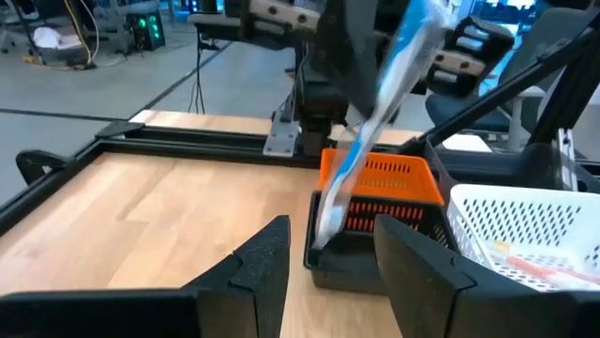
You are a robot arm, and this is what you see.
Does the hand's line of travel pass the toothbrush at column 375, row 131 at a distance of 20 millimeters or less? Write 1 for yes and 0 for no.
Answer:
0
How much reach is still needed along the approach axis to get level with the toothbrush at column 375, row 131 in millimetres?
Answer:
62
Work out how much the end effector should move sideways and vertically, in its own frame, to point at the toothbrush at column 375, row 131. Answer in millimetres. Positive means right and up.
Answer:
[28, 20]
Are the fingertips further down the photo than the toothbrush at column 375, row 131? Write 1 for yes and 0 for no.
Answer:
1
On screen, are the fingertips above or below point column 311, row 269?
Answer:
above
